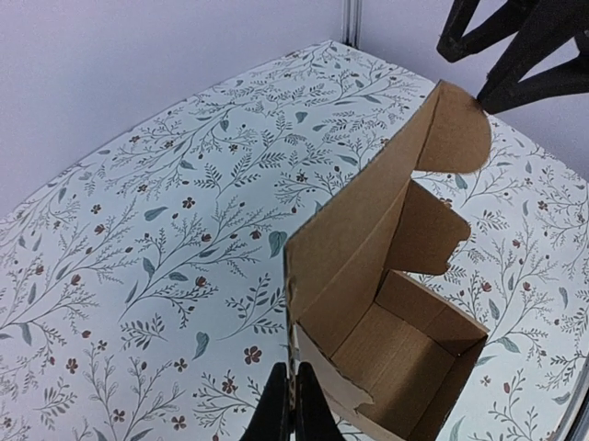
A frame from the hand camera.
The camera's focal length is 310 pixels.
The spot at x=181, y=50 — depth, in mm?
461 mm from the camera.

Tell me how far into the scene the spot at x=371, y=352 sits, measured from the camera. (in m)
Looks like 0.249 m.

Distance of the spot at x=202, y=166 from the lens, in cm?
Roughly 40.8 cm from the viewpoint.

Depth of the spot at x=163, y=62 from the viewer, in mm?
Depth: 453 mm.

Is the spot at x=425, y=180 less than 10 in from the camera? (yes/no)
no

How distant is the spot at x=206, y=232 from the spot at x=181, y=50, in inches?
They're about 13.3 in apart.

